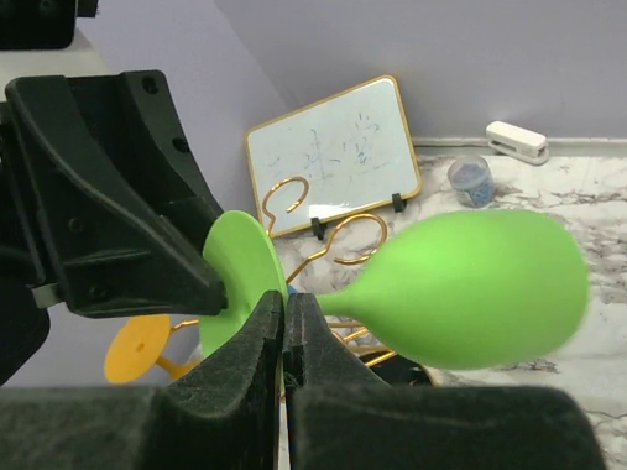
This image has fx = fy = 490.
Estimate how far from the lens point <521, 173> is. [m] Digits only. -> 0.728
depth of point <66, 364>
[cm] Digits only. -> 70.8
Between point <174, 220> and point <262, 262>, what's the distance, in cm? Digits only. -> 6.7
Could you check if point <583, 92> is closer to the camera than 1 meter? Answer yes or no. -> yes
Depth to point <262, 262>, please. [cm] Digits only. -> 15.8
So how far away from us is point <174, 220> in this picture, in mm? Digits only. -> 207
